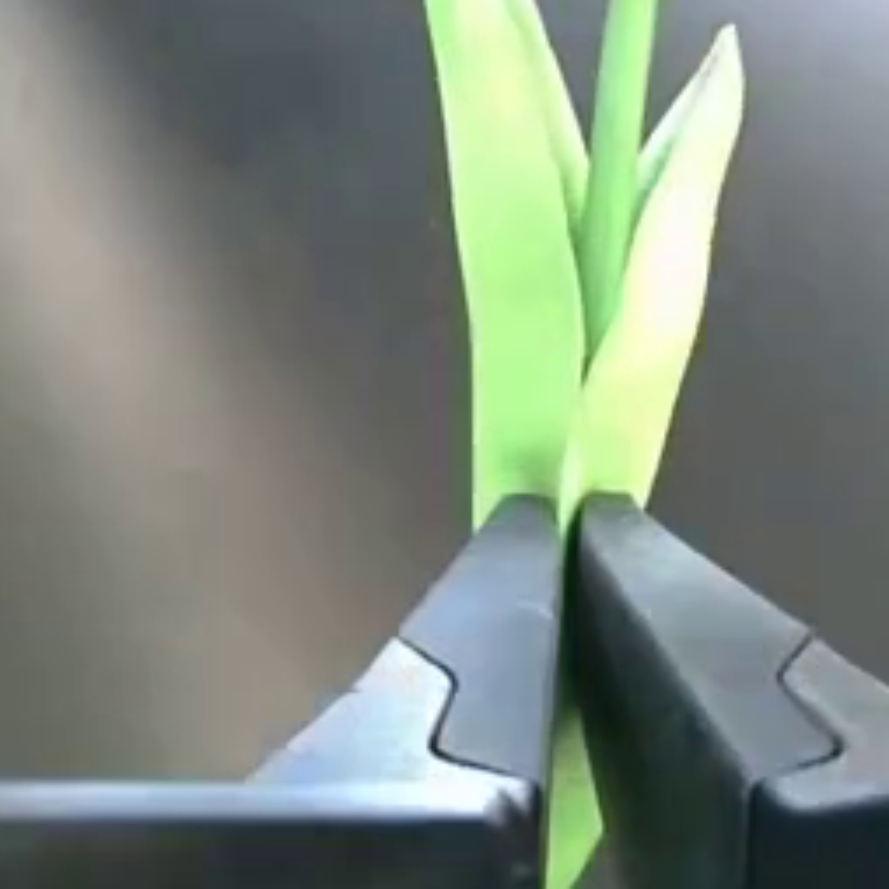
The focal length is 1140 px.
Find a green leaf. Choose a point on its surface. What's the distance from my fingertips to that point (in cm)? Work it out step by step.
Where the fingertips would meet: at (587, 553), depth ≈ 10.9 cm
Green leaf: at (509, 120), depth ≈ 11.3 cm
Forward = object depth − fingertip depth = 11.3 − 10.9 = 0.4 cm
Right of the fingertips ≈ -0.7 cm
Down from the fingertips ≈ -4.2 cm
Straight-line distance = √(forward² + right² + down²) = √(0.4² + (-0.7)² + (-4.2)²) = 4.3 cm
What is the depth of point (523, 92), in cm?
11.3
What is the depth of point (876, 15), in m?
0.275
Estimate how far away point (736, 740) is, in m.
0.062
